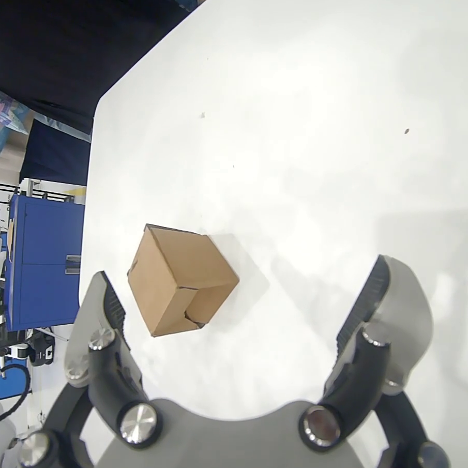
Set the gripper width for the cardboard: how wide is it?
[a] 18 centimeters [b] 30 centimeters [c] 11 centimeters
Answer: c
